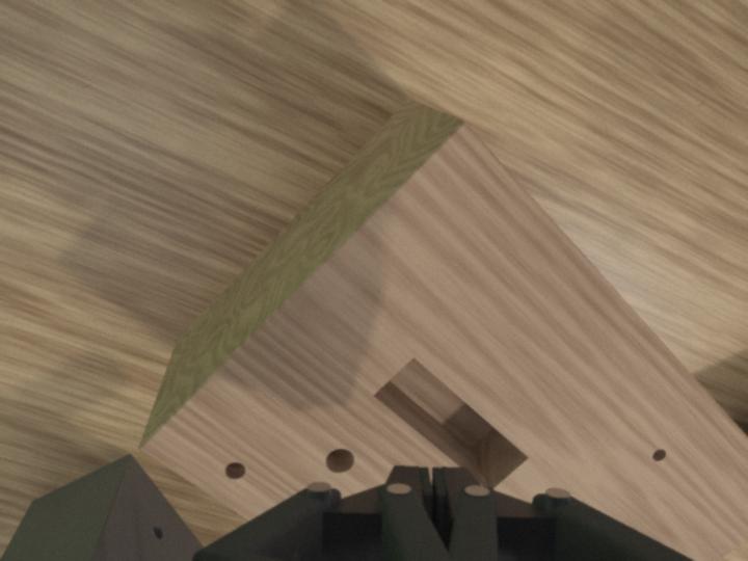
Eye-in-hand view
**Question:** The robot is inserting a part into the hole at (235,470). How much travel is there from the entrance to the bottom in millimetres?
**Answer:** 6

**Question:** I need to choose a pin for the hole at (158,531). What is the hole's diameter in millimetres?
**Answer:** 6

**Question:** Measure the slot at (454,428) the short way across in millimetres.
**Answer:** 15

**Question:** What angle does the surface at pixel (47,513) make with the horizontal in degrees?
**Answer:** 90

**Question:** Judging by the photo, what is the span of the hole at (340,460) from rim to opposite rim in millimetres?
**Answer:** 8

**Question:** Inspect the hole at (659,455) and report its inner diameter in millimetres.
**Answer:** 4

